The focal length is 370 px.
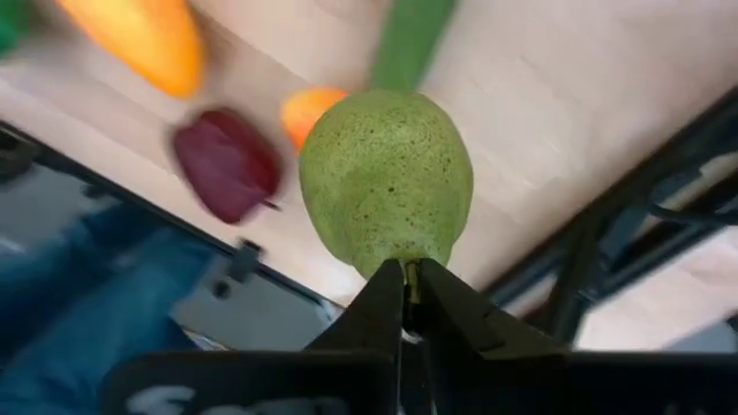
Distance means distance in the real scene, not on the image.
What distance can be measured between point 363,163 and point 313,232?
0.742ft

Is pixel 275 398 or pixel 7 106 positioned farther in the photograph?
pixel 7 106

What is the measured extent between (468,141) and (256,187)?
0.155 meters

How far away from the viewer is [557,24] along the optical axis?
22.3cm

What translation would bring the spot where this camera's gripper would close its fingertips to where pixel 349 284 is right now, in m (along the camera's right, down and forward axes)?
(-0.031, 0.056, 0.263)

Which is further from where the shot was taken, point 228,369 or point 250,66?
point 250,66

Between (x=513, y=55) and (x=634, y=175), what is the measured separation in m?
0.122

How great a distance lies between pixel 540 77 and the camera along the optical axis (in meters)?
0.241

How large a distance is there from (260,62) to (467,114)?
151 mm

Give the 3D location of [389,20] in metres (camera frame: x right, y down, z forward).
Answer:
(0.011, -0.107, 0.209)

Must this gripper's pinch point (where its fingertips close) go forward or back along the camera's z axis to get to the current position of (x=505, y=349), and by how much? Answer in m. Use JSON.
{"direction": "back", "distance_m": 0.052}

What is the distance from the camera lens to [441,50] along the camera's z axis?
0.240 m

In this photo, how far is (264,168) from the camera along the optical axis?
26.0 centimetres

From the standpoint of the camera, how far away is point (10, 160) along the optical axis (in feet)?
0.988

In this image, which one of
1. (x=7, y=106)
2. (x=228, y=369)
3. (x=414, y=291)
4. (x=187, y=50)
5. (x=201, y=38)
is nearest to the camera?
(x=228, y=369)

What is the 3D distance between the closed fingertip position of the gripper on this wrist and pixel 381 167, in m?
0.035

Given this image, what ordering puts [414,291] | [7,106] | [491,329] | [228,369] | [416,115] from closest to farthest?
[228,369] < [491,329] < [414,291] < [416,115] < [7,106]

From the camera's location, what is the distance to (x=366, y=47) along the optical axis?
0.806ft

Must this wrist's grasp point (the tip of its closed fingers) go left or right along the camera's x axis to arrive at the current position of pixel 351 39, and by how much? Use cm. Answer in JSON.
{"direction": "left", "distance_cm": 2.3}

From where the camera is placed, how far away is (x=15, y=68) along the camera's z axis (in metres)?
0.291

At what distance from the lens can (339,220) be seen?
126 millimetres

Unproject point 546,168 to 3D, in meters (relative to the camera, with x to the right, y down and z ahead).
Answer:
(0.130, -0.030, 0.275)

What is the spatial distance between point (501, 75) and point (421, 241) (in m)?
0.179

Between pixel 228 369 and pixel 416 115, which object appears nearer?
pixel 228 369

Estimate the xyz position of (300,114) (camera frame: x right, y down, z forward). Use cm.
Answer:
(-4.3, -5.9, 23.0)

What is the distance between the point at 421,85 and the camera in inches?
10.02

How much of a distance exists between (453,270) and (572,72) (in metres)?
0.186
